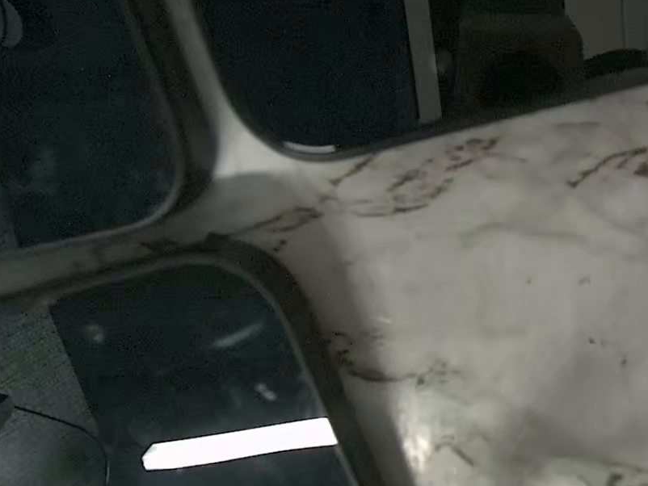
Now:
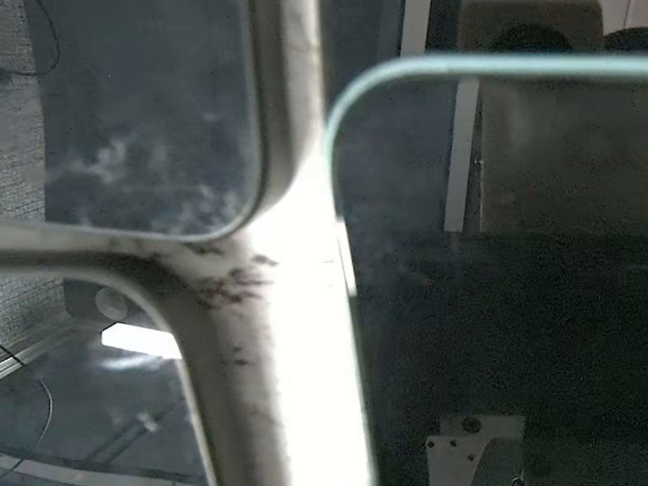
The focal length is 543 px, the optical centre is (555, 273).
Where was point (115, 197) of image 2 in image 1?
[57, 207]
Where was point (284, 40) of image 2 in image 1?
[170, 16]
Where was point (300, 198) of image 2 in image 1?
[229, 164]
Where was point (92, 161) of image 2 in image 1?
[27, 179]
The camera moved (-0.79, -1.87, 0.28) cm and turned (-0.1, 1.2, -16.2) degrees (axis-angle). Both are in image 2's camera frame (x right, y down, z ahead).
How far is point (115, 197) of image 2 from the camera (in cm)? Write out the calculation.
Match in image 1: (57, 207)
Lens distortion: small
With the camera's turn undone = (57, 207) rotated by (0.1, -1.2, 16.2) degrees = (75, 64)
Shift in y = 64 - 197 = -133 px
Pixels from centre = 64 - 273 = -209 px
Depth = (focal length * move down - pixels from centre * move ahead) / shift = (543 * (-1.87) - (-209) * 0.28) / (-133) = (-1015.41 - (-58.52)) / (-133) = -956.89 / (-133) = 7.2 cm
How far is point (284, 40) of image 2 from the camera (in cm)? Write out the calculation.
Match in image 1: (170, 16)
Lens distortion: small, but non-square pixels can throw off triangulation
Depth by eye ~ 7.2 cm
